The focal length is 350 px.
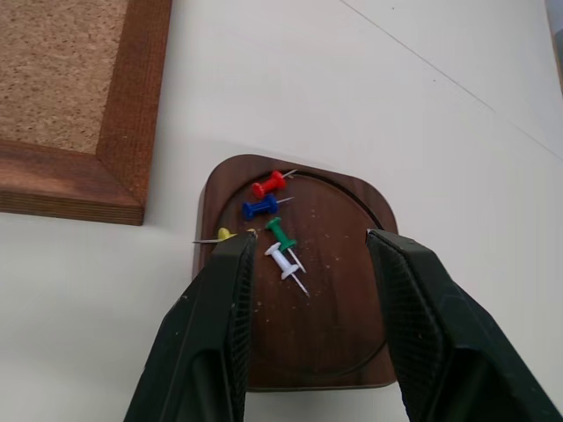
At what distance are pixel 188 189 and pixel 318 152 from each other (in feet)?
0.252

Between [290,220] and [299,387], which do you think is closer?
[299,387]

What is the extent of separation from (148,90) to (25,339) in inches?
3.91

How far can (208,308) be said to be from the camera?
6.7cm

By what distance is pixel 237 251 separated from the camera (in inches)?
3.30

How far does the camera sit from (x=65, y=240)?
115 millimetres

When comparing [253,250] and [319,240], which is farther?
[319,240]

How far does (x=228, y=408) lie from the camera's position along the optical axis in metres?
0.065

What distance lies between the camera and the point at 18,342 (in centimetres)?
10.0

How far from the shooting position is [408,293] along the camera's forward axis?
7.2 centimetres

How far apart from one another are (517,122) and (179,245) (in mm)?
325

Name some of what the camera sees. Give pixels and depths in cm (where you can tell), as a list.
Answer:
- pushpins (273, 225): 14.6 cm
- tray (339, 291)

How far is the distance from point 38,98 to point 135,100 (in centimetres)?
3.3

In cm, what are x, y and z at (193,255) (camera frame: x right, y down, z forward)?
(-3.3, 1.8, 13.6)

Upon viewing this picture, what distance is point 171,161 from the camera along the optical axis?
0.473ft

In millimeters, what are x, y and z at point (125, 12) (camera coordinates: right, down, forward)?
(-68, -89, 154)

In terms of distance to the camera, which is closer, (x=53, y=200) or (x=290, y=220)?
(x=53, y=200)

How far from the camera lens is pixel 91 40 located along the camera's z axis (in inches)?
5.56
